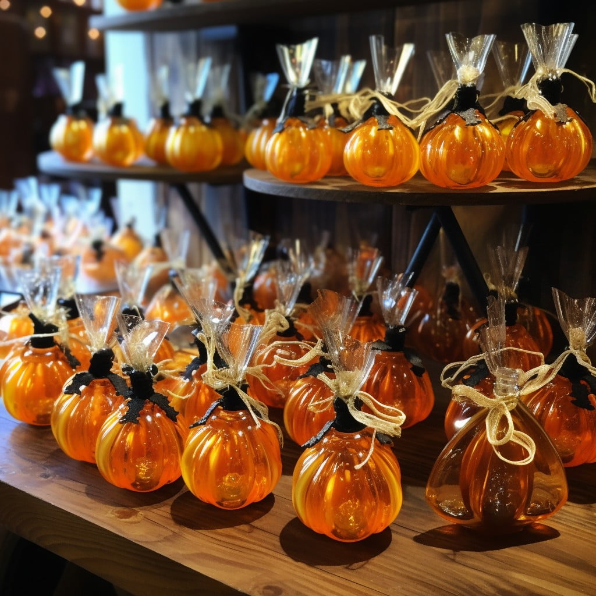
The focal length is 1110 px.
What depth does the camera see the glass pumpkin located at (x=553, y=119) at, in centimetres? Roughly 88.8 cm.
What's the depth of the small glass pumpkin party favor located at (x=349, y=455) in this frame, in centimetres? Roughly 82.3 cm.
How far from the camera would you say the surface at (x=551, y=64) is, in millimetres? Roughly 905 mm.
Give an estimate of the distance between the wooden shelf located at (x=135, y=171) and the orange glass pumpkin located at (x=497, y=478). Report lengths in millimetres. About 615 mm, straight-line.
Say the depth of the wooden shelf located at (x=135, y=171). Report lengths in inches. Approximately 49.7 in.
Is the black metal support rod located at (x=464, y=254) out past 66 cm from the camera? yes
